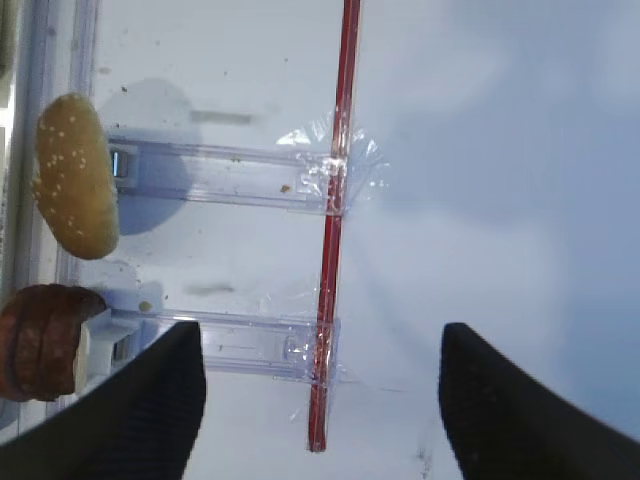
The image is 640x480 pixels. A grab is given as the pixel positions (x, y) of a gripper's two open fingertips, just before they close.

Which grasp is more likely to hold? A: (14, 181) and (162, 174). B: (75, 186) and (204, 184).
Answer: A

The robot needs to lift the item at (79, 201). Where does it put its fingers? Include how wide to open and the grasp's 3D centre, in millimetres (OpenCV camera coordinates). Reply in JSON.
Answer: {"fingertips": [[24, 179], [154, 182]], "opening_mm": 68, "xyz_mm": [-122, -23, 258]}

